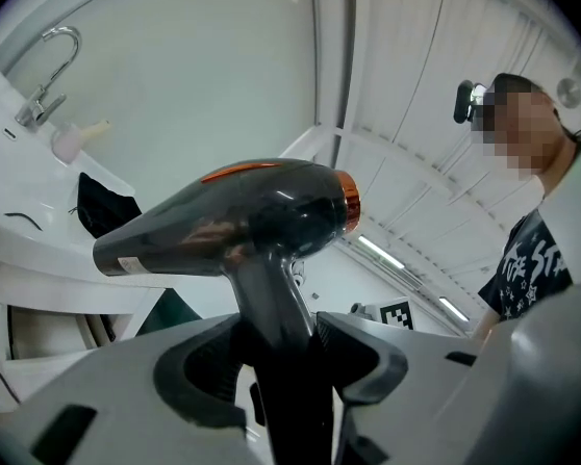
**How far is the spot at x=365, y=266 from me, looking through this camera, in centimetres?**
about 418.4 centimetres

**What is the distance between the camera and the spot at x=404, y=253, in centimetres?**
about 281.7 centimetres

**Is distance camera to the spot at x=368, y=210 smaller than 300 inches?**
yes

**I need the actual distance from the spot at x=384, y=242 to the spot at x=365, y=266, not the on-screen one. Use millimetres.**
about 1430 millimetres

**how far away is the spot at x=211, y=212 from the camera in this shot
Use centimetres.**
about 9.3 centimetres

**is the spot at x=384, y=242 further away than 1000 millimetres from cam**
yes

